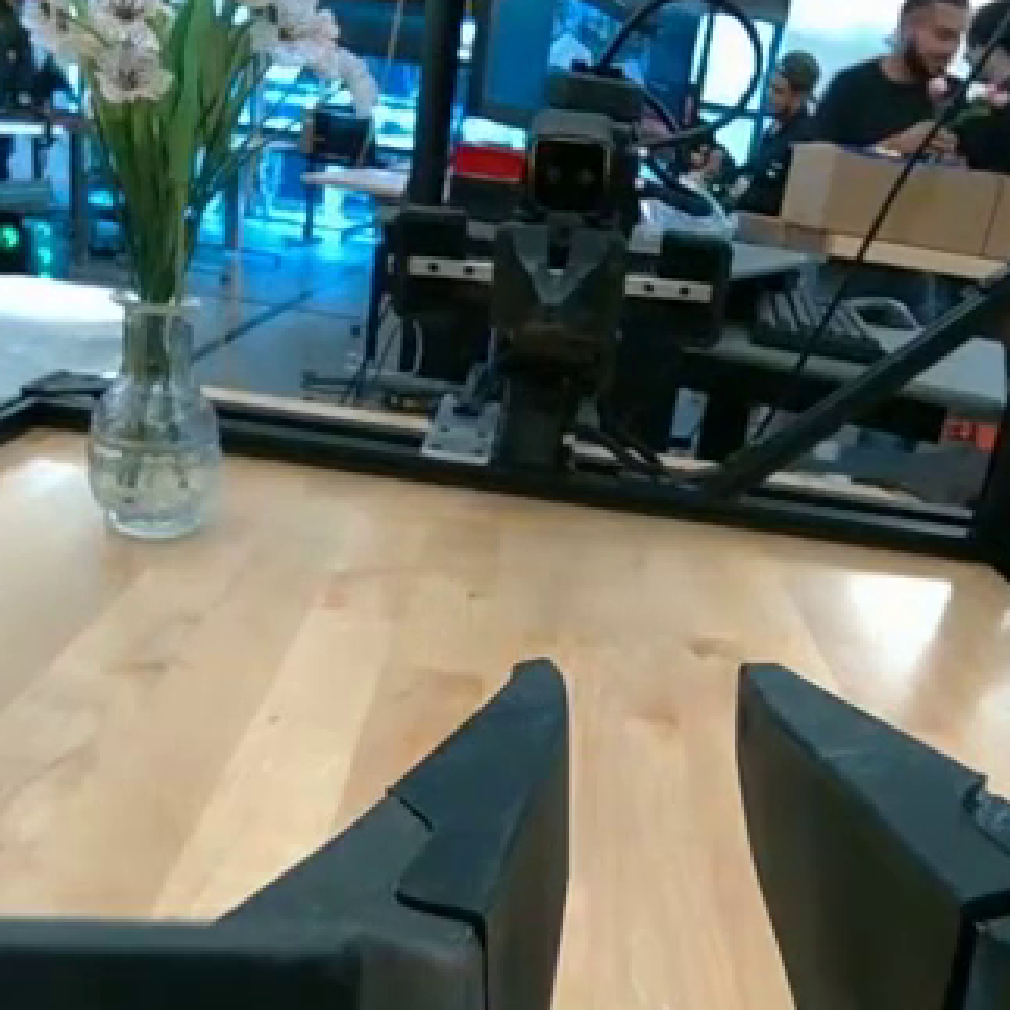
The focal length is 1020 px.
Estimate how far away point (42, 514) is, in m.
0.59
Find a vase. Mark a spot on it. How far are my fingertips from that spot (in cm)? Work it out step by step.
Where the fingertips would meet: at (652, 729), depth ≈ 11.0 cm
Vase: at (151, 448), depth ≈ 56.3 cm
Ahead = object depth - fingertip depth = 56.3 - 11.0 = 45.3 cm
Right of the fingertips ≈ -23.7 cm
Down from the fingertips ≈ -7.7 cm
Straight-line distance = √(ahead² + right² + down²) = √(45.3² + (-23.7)² + (-7.7)²) = 51.7 cm
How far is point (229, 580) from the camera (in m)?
0.54
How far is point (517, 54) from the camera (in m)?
1.22
